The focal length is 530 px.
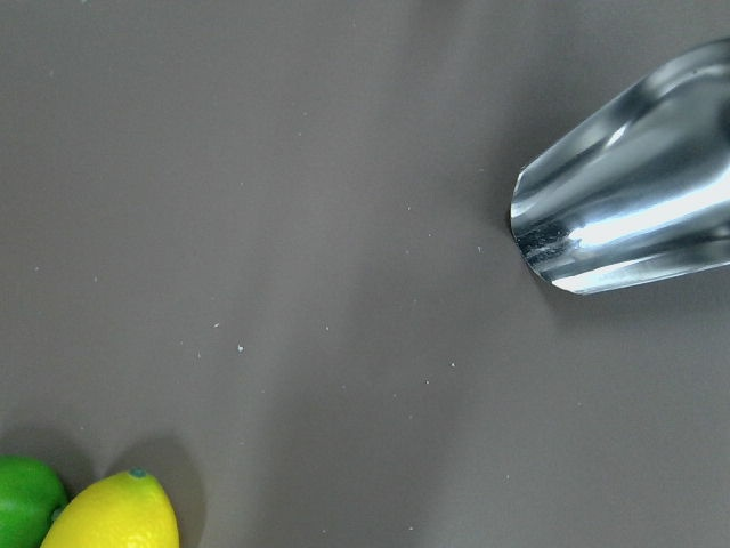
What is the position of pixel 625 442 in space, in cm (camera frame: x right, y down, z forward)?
(13.0, 8.5, 26.5)

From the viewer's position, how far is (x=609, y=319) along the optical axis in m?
0.271

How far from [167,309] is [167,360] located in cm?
2.9

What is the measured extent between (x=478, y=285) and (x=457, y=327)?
25mm

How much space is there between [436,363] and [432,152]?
0.116 meters

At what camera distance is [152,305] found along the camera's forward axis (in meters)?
0.311

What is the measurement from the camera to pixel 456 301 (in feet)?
0.930

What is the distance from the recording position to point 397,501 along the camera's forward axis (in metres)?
0.280

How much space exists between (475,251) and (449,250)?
0.044 ft

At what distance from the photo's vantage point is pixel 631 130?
0.849 ft

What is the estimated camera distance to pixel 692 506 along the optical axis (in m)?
0.257

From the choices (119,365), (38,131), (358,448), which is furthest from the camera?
(38,131)

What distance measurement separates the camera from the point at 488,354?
0.914ft

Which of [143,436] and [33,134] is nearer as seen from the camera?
[143,436]

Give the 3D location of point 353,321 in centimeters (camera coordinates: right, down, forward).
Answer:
(-0.7, 2.7, 29.2)

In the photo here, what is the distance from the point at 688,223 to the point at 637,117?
57 mm

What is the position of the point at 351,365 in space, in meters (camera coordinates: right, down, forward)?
(-0.008, 0.051, 0.290)

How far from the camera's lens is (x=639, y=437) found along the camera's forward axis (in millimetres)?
264

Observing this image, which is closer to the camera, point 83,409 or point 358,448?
point 358,448

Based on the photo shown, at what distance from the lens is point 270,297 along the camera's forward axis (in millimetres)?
300

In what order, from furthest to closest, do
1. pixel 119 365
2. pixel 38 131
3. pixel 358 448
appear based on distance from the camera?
1. pixel 38 131
2. pixel 119 365
3. pixel 358 448

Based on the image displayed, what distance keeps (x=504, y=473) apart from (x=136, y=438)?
208 mm

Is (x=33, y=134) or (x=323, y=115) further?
(x=33, y=134)
